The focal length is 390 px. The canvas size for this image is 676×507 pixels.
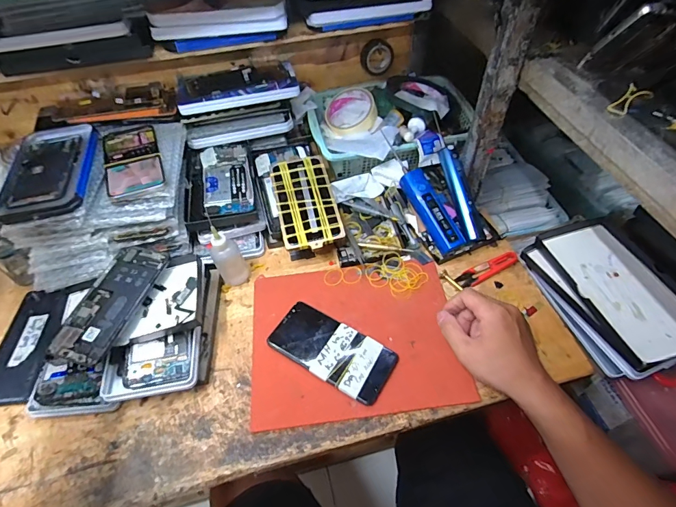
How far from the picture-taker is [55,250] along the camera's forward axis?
0.497 meters

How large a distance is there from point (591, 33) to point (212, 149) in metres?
0.531

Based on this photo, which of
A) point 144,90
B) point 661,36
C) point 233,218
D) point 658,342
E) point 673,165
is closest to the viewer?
point 673,165

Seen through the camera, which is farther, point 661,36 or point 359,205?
point 359,205

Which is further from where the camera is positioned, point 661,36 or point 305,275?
point 305,275

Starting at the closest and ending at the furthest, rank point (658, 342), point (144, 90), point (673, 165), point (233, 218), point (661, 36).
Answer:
1. point (673, 165)
2. point (661, 36)
3. point (658, 342)
4. point (233, 218)
5. point (144, 90)

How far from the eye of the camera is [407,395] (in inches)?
17.27

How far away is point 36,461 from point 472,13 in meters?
0.773

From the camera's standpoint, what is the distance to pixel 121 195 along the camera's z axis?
492 millimetres

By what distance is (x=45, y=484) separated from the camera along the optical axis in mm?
403

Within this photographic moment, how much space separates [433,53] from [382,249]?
0.380 meters

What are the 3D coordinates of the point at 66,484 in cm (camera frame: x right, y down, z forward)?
(-27.9, 23.7, 40.3)

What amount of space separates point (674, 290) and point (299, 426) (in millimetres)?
465

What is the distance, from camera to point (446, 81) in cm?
69.7

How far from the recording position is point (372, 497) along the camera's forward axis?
933 millimetres

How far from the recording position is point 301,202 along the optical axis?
0.570 meters

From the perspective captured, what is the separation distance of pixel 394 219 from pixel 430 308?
0.152 meters

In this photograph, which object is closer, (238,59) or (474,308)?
(474,308)

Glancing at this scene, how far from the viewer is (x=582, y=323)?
48.6 cm

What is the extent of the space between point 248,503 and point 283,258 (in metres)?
0.365

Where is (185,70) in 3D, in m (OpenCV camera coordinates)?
(-0.246, -0.296, 0.633)

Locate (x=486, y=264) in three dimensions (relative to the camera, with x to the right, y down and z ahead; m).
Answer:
(0.206, 0.015, 0.540)

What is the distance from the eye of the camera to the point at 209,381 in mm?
464
